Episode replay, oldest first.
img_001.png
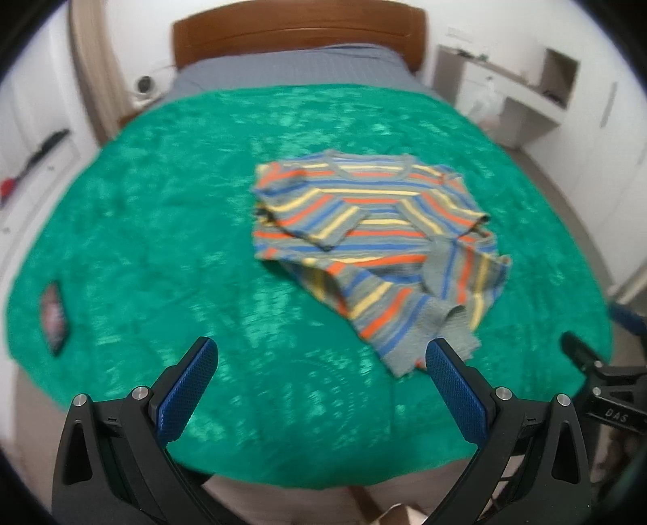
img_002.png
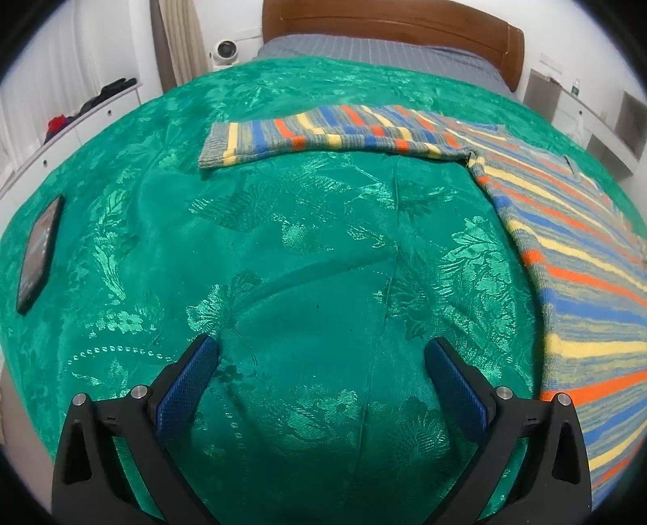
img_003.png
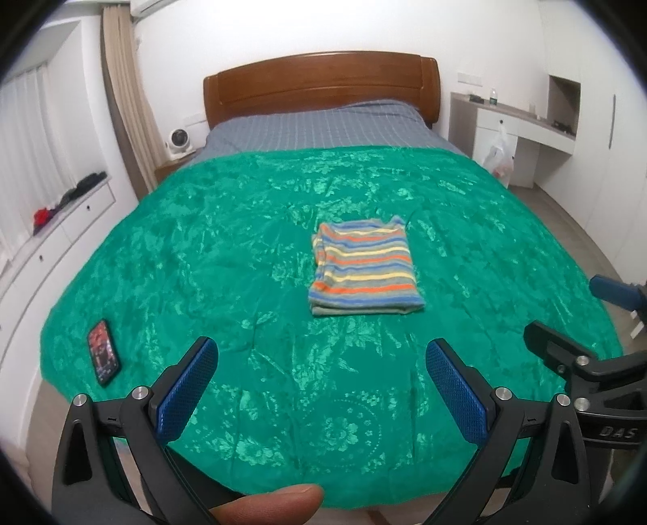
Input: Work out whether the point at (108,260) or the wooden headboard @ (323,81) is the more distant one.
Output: wooden headboard @ (323,81)
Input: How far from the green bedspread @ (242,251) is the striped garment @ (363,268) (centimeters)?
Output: 27.2
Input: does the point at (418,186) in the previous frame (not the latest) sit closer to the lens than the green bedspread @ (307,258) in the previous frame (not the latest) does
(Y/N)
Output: N
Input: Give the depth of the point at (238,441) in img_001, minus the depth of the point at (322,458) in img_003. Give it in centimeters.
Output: -4.2
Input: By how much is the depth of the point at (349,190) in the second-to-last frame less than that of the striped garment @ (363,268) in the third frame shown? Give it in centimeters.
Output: 29.2
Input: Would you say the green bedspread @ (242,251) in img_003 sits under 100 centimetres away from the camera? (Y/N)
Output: Y
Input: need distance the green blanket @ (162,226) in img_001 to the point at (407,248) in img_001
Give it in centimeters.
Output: 38.7
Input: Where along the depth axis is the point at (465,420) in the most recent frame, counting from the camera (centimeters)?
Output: 6.7
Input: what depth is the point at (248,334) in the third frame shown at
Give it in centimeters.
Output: 37.6
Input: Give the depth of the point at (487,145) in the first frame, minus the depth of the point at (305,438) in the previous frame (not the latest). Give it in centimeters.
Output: 48.9
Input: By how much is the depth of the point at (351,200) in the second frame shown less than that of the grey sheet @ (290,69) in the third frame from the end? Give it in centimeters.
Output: 89.6
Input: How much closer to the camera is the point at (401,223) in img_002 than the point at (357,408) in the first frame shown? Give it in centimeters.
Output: 9.0
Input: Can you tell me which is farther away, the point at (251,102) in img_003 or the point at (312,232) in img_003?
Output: point at (251,102) in img_003
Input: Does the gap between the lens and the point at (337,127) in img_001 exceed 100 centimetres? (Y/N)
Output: N
